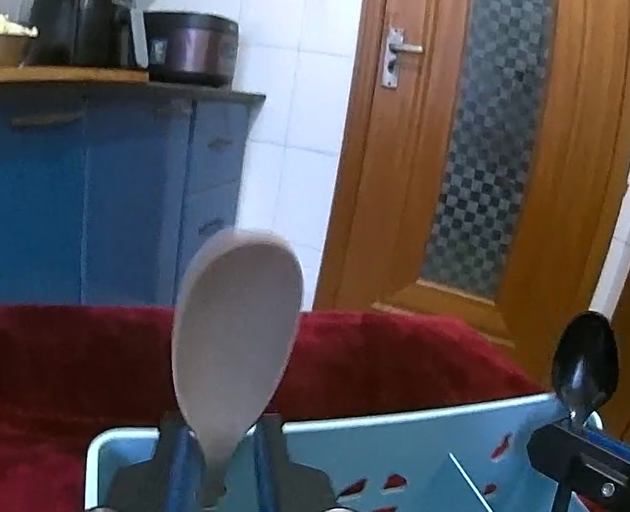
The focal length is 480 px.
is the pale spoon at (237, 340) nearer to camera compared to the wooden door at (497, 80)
Yes
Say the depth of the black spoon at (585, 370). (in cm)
17.1 cm
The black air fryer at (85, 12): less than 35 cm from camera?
No
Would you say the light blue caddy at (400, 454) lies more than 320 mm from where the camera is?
No
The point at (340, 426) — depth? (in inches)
5.6 in
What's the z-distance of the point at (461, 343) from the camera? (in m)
0.449 m
